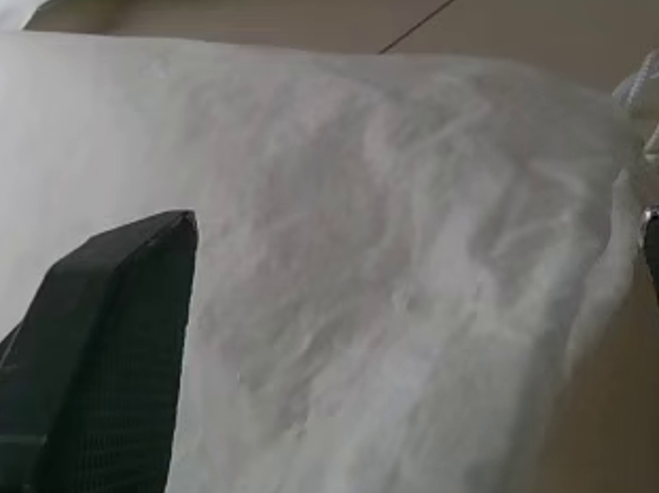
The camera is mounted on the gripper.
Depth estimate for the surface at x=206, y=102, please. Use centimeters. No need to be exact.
19 cm

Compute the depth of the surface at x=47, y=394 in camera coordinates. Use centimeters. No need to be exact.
6 cm

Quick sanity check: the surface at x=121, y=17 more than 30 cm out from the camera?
Yes

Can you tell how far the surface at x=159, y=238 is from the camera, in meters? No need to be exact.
0.09 m

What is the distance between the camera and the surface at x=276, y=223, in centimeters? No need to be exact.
17 cm

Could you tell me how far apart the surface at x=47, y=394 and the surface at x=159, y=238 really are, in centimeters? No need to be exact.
3 cm

